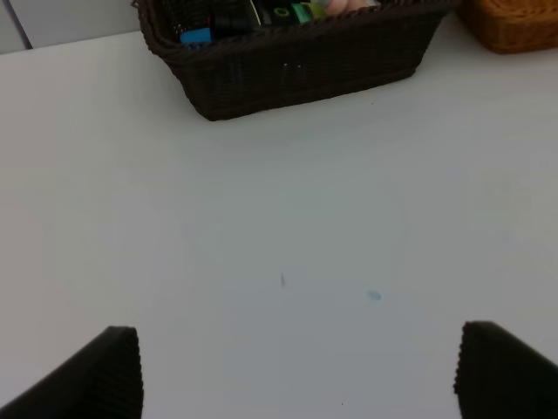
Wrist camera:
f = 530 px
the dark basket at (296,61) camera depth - 472 mm
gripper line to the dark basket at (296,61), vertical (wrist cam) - up: 14 mm
